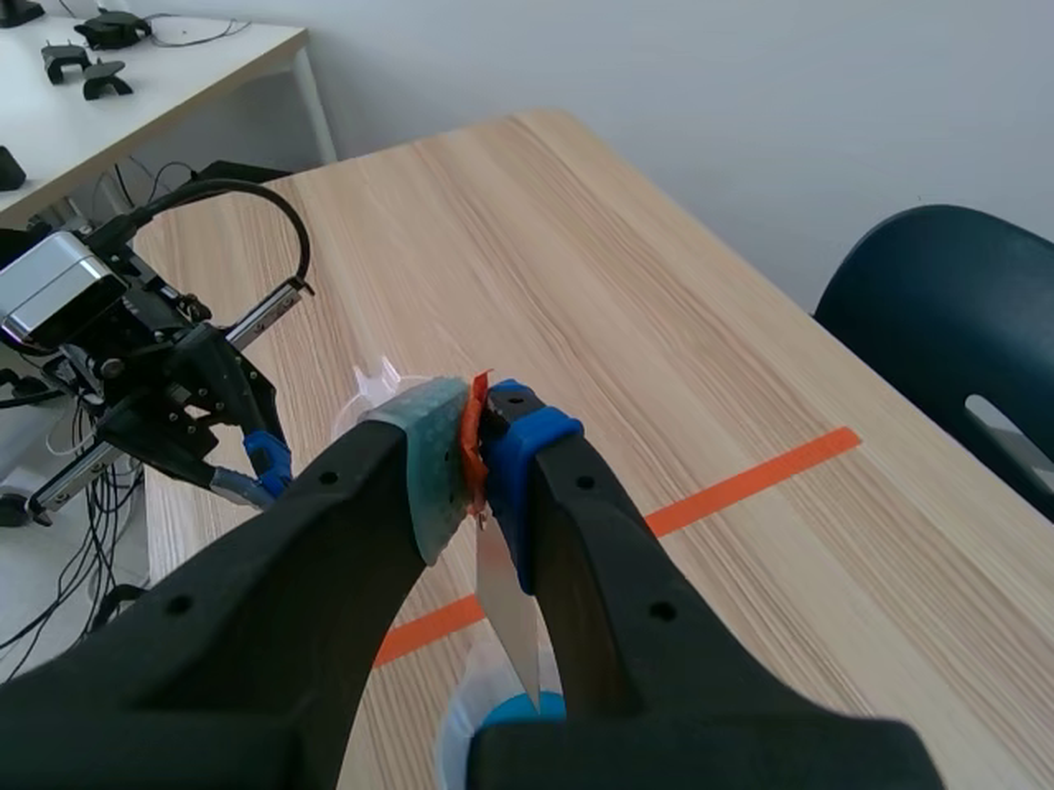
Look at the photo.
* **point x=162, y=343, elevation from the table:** 22.4 cm.
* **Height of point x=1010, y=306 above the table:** 3.1 cm.
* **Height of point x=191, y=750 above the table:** 37.4 cm.
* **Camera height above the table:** 42.1 cm.
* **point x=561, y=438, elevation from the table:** 33.9 cm.
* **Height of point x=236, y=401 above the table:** 20.3 cm.
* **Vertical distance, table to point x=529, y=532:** 32.7 cm.
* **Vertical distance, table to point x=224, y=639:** 36.2 cm.
